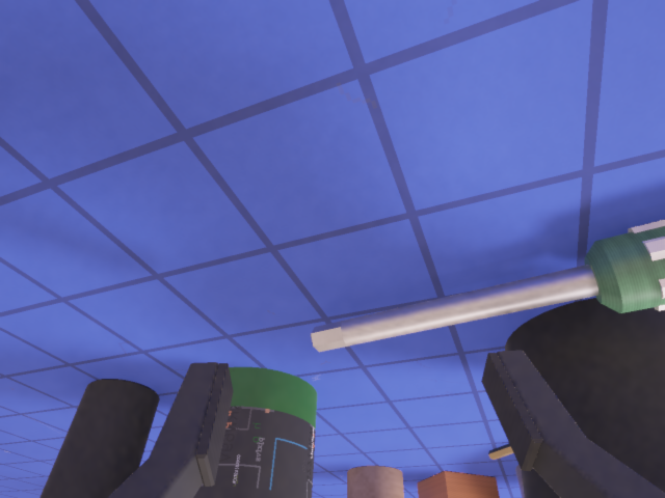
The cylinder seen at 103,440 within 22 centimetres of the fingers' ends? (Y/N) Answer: Y
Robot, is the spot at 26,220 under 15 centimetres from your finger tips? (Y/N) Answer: Y
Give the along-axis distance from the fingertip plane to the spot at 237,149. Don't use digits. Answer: one centimetre
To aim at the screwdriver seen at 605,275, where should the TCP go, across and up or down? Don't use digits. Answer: five centimetres to the right, three centimetres up
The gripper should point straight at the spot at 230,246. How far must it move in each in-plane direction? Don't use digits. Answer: three centimetres to the left, two centimetres up
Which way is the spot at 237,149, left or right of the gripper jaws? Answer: left
